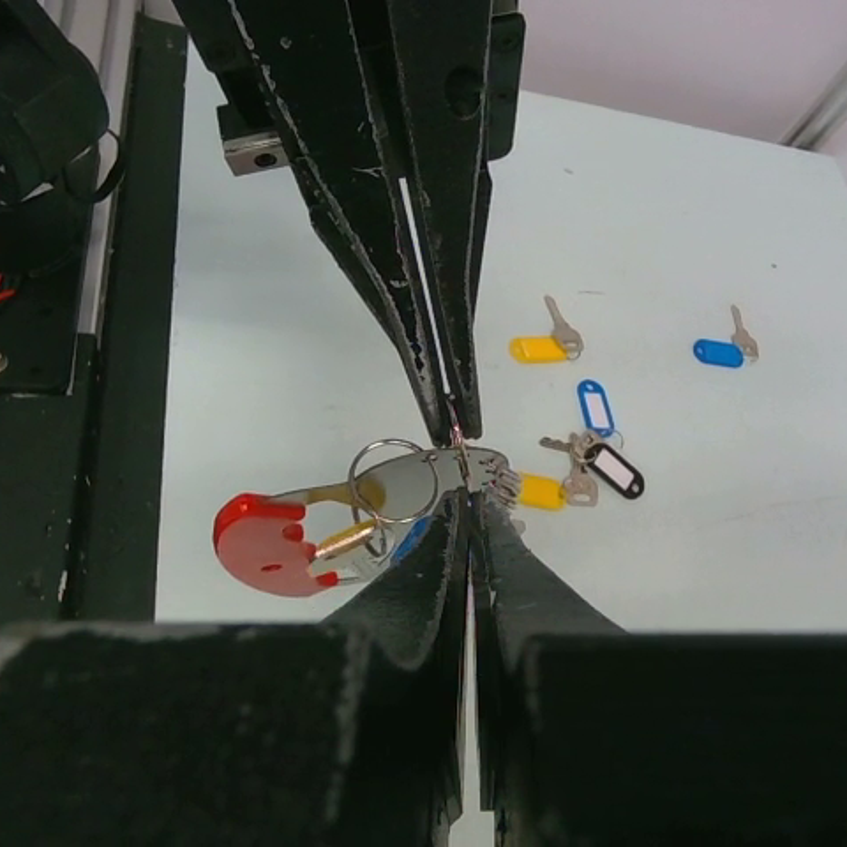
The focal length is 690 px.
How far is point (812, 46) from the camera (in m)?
0.71
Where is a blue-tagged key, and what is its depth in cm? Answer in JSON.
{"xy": [720, 353], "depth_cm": 56.8}
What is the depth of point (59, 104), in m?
0.32
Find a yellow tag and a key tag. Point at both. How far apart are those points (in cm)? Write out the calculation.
Yellow tag: at (532, 352), depth ≈ 50.5 cm
Key tag: at (592, 396), depth ≈ 50.6 cm
Difference in the image plane ≈ 5.4 cm
Depth difference = 50.6 − 50.5 = 0.1 cm
Straight-line distance = √(difference in the image plane² + depth difference²) = √(5.4² + 0.1²) = 5.4 cm
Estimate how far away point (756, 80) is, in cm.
73.4
